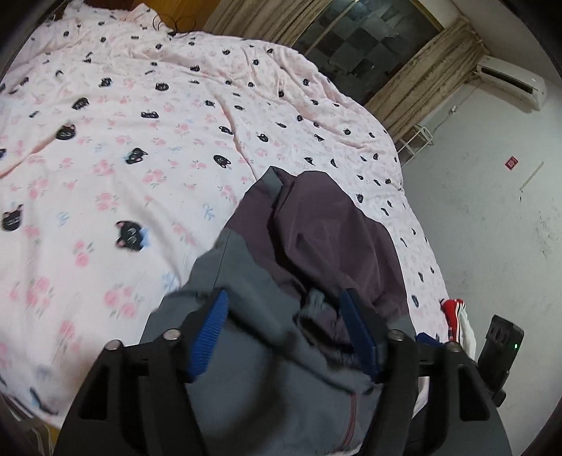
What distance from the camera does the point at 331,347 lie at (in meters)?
0.151

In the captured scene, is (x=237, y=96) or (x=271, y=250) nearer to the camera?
(x=271, y=250)

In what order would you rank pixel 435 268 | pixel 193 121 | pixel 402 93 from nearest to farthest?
pixel 193 121 → pixel 435 268 → pixel 402 93

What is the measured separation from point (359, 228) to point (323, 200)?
0.198ft

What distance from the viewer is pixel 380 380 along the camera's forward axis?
0.197ft

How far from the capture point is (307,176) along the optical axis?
0.254 meters

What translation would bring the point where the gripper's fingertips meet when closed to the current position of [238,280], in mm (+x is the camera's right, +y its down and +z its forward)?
(-31, -4, 21)

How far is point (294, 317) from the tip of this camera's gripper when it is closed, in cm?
4.9

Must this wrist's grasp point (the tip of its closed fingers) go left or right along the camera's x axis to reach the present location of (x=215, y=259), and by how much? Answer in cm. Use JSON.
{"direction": "left", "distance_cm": 4.8}

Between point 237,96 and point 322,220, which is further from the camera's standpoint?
point 237,96

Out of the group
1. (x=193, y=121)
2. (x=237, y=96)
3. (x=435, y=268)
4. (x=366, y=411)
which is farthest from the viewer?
(x=435, y=268)

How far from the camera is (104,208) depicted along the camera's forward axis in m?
0.140

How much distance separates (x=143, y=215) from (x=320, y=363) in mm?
192

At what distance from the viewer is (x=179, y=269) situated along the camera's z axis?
0.152 m

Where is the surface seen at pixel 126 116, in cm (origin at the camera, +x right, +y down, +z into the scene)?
(-22.9, -18.0, 22.2)

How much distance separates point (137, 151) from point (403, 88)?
88.62 inches

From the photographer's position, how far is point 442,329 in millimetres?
393

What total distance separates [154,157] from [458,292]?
1.629 metres

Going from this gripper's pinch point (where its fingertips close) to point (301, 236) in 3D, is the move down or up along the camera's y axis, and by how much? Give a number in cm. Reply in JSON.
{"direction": "up", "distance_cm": 3.6}

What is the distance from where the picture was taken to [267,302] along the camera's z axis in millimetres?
161

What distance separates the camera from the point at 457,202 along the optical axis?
4.089 ft

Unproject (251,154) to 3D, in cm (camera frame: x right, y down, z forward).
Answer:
(-5.0, -13.8, 34.0)

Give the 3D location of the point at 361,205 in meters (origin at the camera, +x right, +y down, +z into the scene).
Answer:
(0.194, -0.078, 0.493)

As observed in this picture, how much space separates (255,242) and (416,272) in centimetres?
48.6

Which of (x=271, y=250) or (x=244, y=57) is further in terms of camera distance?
(x=244, y=57)

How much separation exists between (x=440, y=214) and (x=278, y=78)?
1522mm

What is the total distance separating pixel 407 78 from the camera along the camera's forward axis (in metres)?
1.357
